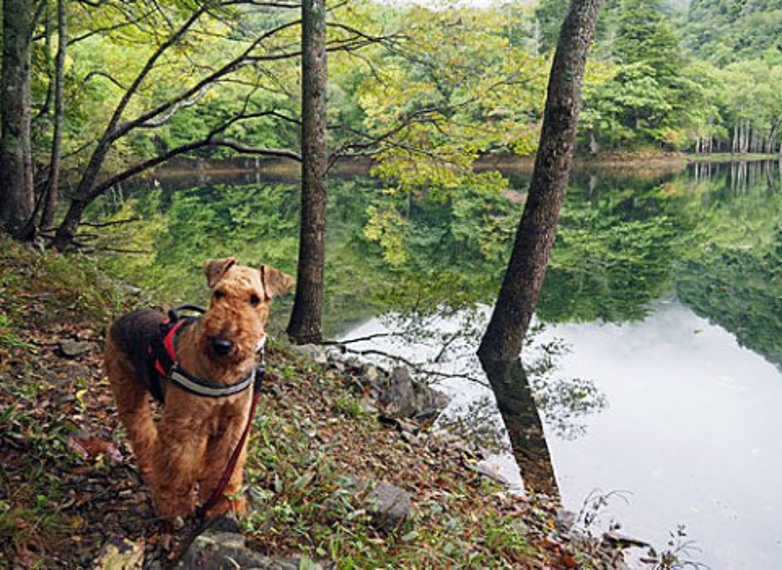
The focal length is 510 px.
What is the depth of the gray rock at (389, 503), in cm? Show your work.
Edges: (388, 482), (388, 531)
Physical size ≈ 26.3 cm
Apparent size = 531 - 482 = 49 px
Distance = focal length · physical size / apparent size = 510 · 26.3 / 49 = 273.7 cm
